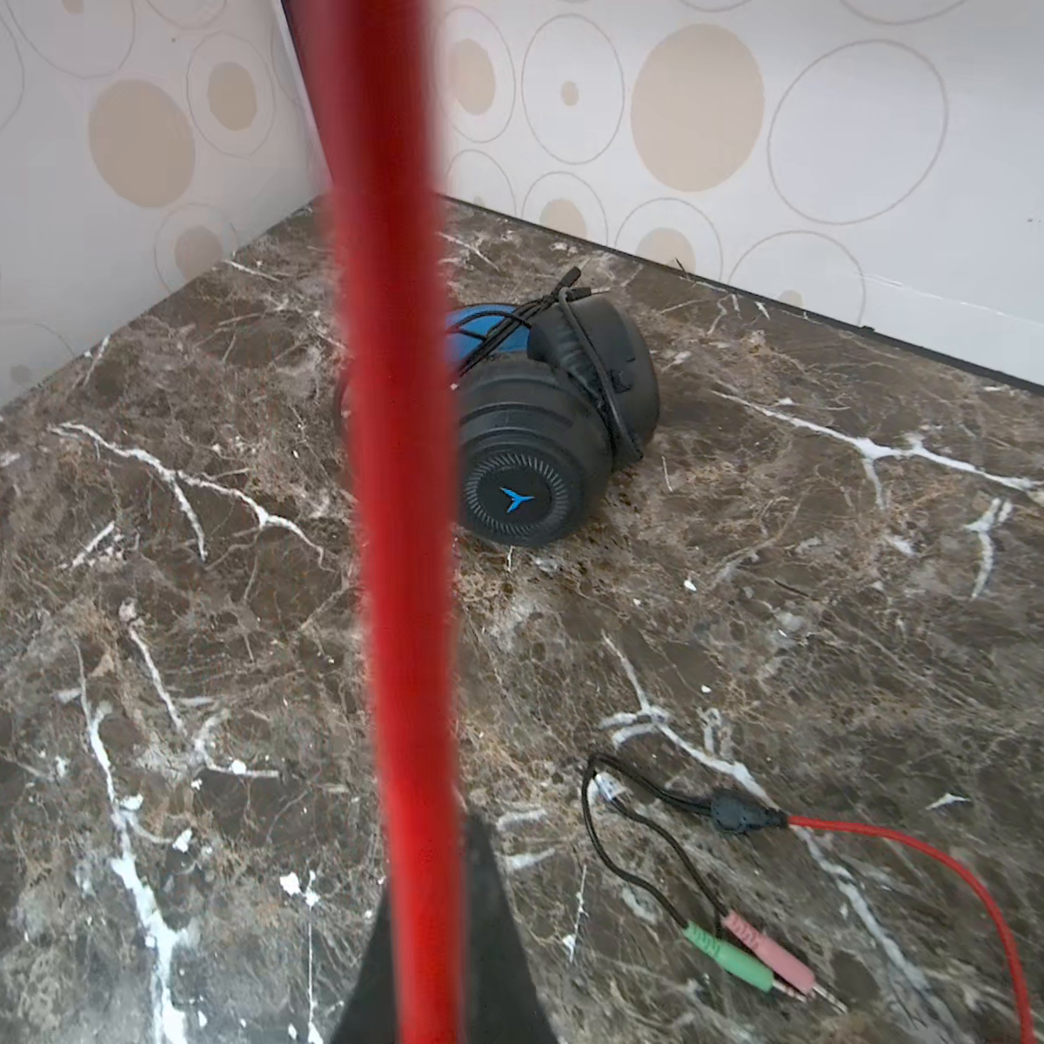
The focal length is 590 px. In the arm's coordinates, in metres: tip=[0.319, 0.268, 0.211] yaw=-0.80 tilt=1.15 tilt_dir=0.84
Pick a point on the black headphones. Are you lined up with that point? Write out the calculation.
Black headphones: pixel (551, 424)
Spot straight below the gripper: (512, 952)
Error right in the picture ≈ 0.042 m
Error up in the picture ≈ 0.196 m
Picture right, in the arm's axes = (cos(yaw), sin(yaw)) = (cos(-0.80), sin(-0.80)) = (0.697, -0.717)
Picture up, in the arm's axes = (-sin(yaw), cos(yaw)) = (0.717, 0.697)
Move = error right * picture right + error up * picture up = 0.042 * (0.697, -0.717) + 0.196 * (0.717, 0.697) = (0.170, 0.106) m
New position = tip + move = (0.319, 0.268) + (0.170, 0.106) = (0.489, 0.374) m
Length of the move = sqrt(0.170^2 + 0.106^2) = 0.200 m
Lined up (within 0.02 m)? 0.200 >= 0.02, so no
